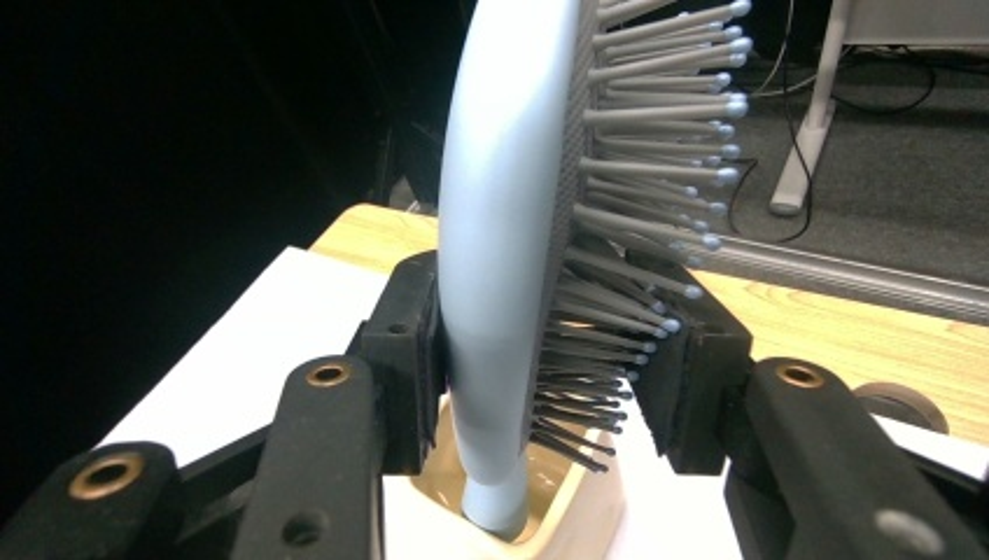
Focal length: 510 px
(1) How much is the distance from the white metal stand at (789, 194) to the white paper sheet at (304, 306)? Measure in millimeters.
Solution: 1228
